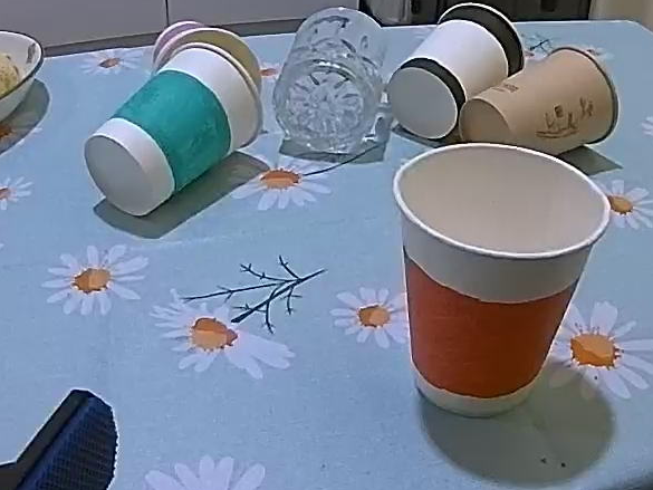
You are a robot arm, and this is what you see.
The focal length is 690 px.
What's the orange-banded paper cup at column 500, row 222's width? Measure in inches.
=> 2.4
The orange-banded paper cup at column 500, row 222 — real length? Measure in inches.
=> 4.1
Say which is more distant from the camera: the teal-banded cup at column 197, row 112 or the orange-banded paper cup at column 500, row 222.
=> teal-banded cup
